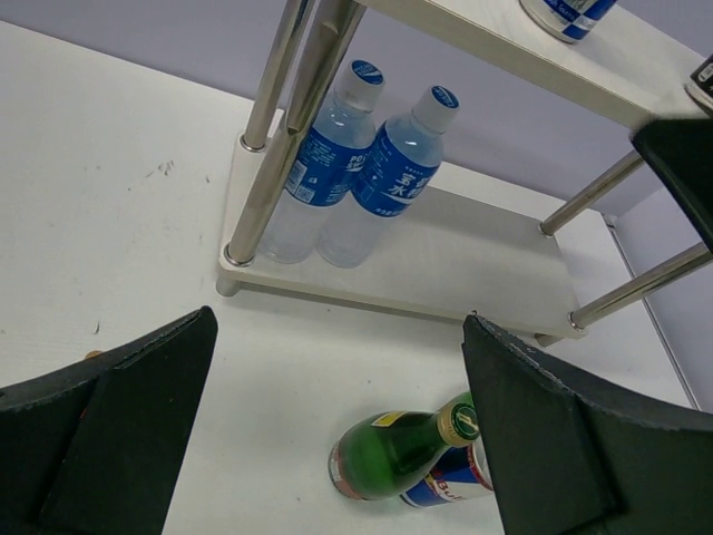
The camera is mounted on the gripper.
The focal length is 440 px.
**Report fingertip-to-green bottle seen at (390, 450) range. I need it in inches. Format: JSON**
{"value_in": 8.9}

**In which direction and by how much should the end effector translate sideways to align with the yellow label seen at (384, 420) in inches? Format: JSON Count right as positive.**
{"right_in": 1.2}

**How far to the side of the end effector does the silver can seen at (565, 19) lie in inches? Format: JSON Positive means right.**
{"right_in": 5.3}

